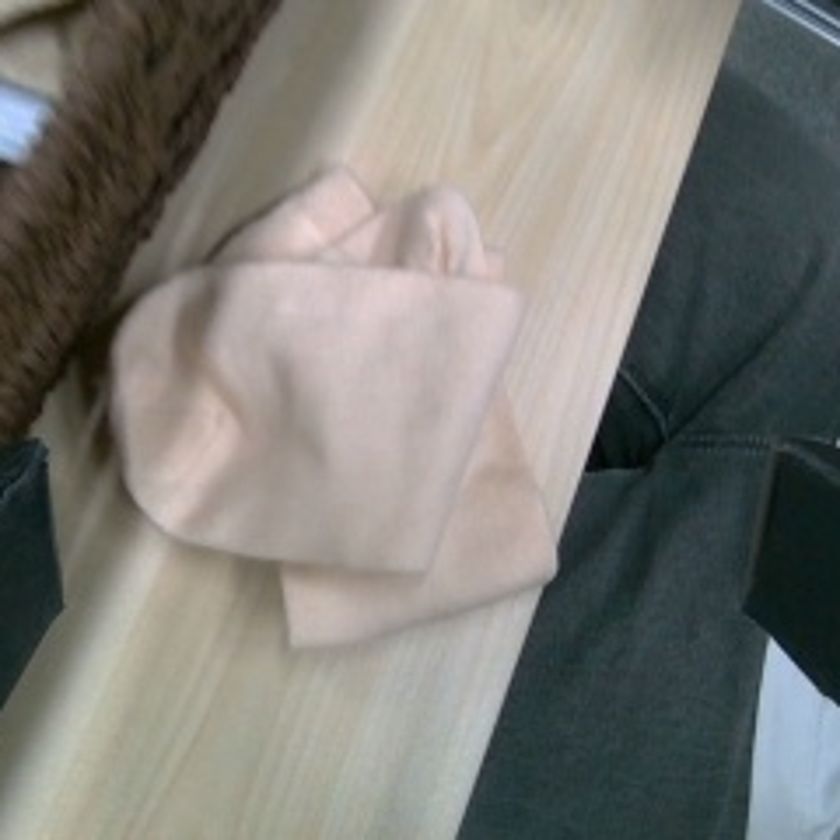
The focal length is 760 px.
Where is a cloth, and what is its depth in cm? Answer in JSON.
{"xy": [341, 435], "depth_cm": 19.8}
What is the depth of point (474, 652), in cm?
22.3
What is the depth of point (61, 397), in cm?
20.3
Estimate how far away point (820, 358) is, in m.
0.36
